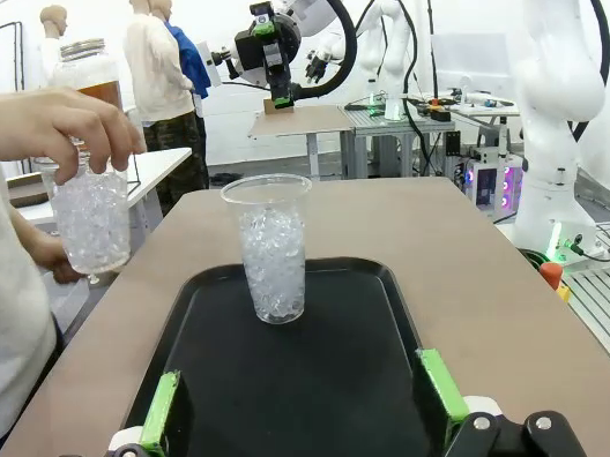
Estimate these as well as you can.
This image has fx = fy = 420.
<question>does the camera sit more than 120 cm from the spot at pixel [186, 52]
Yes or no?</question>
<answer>yes</answer>
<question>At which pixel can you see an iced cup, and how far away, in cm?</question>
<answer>[273, 249], 40.9 cm</answer>
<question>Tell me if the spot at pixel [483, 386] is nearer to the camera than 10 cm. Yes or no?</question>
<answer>no</answer>
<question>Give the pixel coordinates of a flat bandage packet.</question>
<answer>No flat bandage packet in view, so I can't say.</answer>
